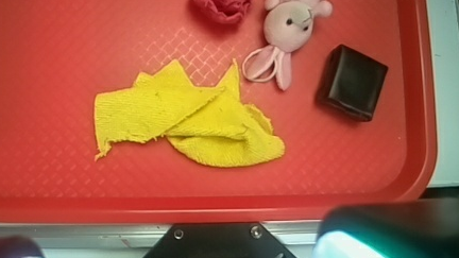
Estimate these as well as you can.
Input: In the real world, how wide is the box (m)? Leave out the unit.
Output: 0.045
Input: For the log: distance between the yellow cloth at (184, 119) and the pink bunny at (295, 16) (m)? Leave out the unit.
Output: 0.112
Input: Estimate depth: the box. Answer in m. Leave out the unit.
Output: 0.264
